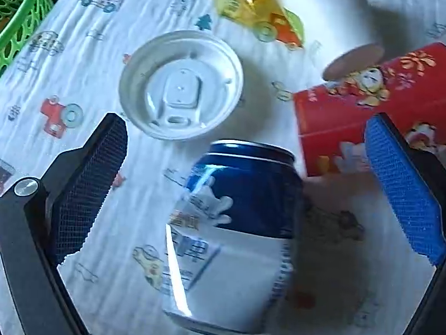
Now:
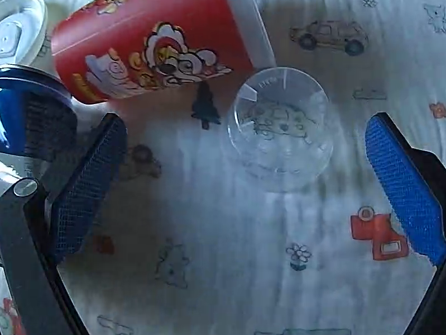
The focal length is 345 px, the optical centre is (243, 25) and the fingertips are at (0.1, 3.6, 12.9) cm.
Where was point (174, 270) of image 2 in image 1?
[367, 315]
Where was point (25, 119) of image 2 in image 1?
[282, 204]
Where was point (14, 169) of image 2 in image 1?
[268, 251]
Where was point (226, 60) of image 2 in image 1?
out of view
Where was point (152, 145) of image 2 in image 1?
[356, 211]
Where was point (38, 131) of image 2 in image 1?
[291, 213]
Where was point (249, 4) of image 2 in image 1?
out of view
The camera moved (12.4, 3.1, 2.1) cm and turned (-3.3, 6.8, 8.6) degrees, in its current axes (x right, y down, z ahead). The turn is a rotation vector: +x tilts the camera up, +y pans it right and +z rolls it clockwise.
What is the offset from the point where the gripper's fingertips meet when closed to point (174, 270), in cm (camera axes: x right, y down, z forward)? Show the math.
Match in image 1: (367, 315)
Lens distortion: too large to triangulate
Estimated depth ≈ 15.1 cm
Right of the camera ≈ -3.7 cm
Down from the camera ≈ 13.4 cm
Offset = (right, down, depth) - fingertips = (-3.7, 13.4, 15.1) - (0.1, 3.6, 12.9) = (-3.8, 9.8, 2.2) cm
Is that point where the fingertips would close? no
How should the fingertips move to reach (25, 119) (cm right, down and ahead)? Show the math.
Match in image 1: (282, 204)
Lens distortion: too large to triangulate
Estimated depth ≈ 14.7 cm
Right of the camera ≈ -11.2 cm
Down from the camera ≈ 4.8 cm
Offset = (right, down, depth) - fingertips = (-11.2, 4.8, 14.7) - (0.1, 3.6, 12.9) = (-11.3, 1.2, 1.8) cm
Is that point where the fingertips would close? no
